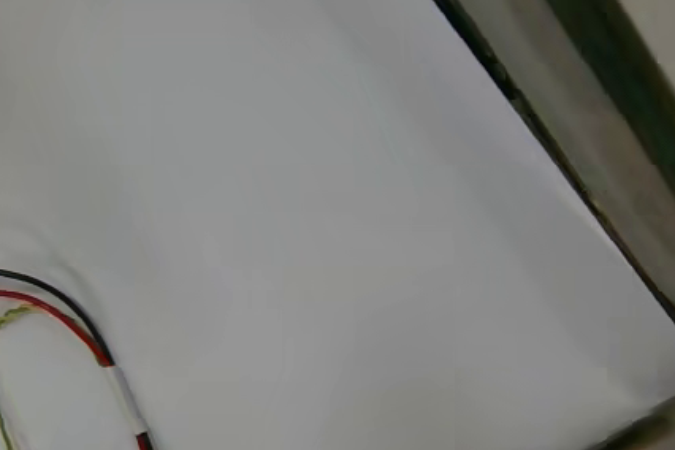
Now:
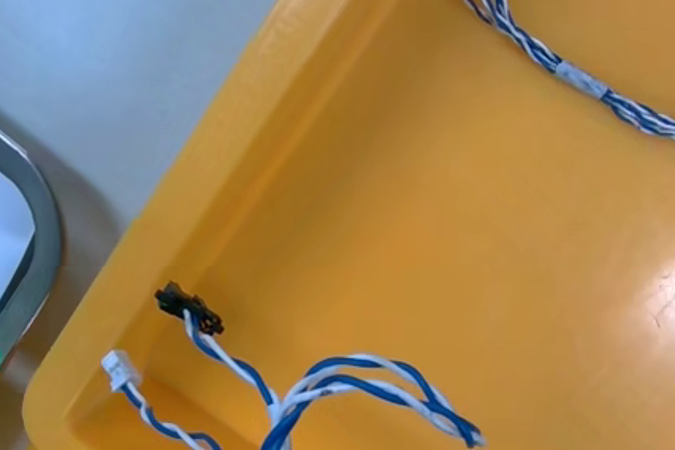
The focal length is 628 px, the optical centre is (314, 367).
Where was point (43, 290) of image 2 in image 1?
out of view
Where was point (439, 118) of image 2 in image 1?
out of view
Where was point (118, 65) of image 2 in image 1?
out of view
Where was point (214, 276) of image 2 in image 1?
out of view
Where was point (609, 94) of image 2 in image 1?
out of view
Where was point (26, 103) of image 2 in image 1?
out of view
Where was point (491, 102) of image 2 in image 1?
out of view
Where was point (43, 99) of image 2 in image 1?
out of view
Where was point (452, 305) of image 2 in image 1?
out of view
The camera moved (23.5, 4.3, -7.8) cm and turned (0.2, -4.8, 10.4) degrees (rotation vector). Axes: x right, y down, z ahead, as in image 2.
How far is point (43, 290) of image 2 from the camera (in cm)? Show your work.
Same point in image 1: out of view, so can't triangulate
Depth by eye ≈ 23.7 cm
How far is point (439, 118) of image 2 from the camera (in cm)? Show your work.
Same point in image 1: out of view, so can't triangulate
Depth by eye ≈ 23.1 cm
